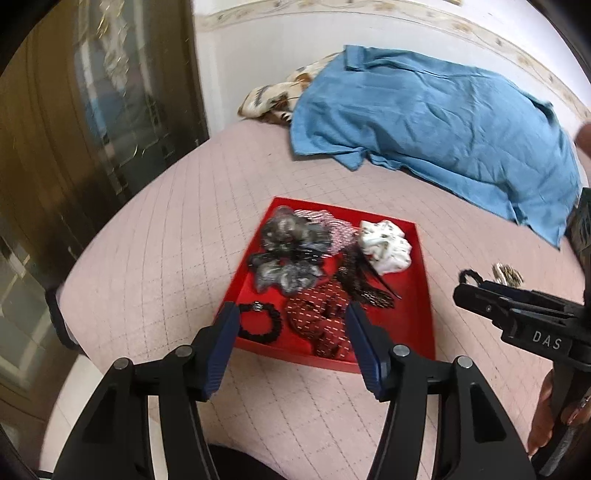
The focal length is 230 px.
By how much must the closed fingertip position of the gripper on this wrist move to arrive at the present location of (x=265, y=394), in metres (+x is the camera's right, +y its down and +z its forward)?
(-0.028, 0.113, 0.065)

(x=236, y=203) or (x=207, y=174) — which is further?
(x=207, y=174)

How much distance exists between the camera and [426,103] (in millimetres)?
457

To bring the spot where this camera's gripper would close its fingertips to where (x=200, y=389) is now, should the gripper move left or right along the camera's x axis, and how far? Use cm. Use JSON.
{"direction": "left", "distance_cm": 3.0}

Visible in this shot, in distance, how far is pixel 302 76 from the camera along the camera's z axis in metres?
0.622

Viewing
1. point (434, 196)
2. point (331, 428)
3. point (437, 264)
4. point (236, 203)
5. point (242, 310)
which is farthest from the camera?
point (434, 196)

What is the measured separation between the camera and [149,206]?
0.419 meters

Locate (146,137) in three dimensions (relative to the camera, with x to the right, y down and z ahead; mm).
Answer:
(-601, -456, 709)

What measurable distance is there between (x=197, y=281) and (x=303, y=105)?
547mm

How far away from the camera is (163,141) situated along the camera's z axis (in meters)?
0.800

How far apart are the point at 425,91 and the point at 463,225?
417 millimetres

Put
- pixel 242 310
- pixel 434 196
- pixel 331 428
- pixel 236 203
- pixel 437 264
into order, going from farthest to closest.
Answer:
pixel 434 196
pixel 236 203
pixel 437 264
pixel 242 310
pixel 331 428

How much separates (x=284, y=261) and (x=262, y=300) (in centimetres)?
5.4

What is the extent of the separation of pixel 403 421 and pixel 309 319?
18.4 cm

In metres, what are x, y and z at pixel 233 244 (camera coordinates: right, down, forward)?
(-0.091, -0.006, 0.338)

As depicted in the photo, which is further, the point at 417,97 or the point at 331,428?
the point at 417,97

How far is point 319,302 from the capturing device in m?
0.234

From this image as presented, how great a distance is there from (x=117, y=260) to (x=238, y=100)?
38.15 inches

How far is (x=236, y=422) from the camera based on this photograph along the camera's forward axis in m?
0.175

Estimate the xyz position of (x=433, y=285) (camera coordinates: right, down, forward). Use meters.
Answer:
(0.208, 0.056, 0.289)

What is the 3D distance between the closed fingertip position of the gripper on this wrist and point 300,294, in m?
0.111

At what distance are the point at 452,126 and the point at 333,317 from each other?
1.815 feet

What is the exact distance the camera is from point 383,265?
0.926 ft

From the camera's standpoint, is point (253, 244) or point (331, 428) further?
point (253, 244)

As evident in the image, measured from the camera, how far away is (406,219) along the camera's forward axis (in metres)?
0.389

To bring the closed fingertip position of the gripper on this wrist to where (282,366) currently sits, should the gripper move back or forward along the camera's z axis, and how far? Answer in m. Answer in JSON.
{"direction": "forward", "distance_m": 0.085}

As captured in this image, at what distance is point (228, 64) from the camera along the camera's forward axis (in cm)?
79.1
